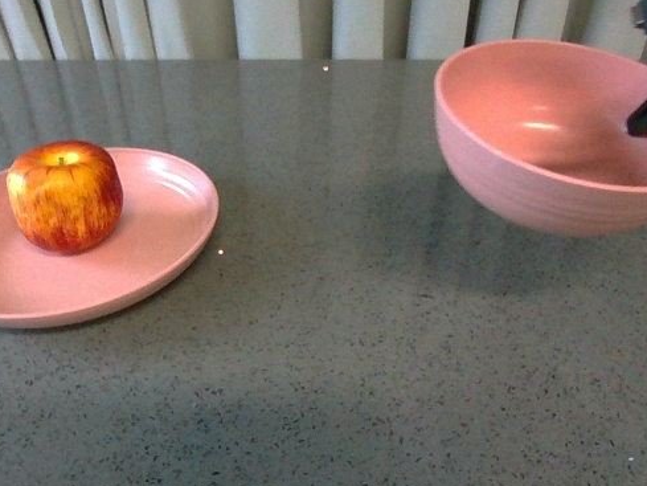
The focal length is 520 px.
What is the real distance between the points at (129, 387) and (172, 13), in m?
0.531
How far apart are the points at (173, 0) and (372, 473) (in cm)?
60.0
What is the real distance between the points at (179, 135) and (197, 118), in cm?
4.4
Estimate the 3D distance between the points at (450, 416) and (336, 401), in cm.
5.6
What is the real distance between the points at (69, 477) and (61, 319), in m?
0.102
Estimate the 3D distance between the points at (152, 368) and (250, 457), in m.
0.075
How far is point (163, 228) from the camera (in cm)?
38.9
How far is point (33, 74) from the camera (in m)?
0.677
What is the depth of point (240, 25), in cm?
68.6
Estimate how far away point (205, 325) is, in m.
0.305
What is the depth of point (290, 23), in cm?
66.0
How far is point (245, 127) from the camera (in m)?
0.539
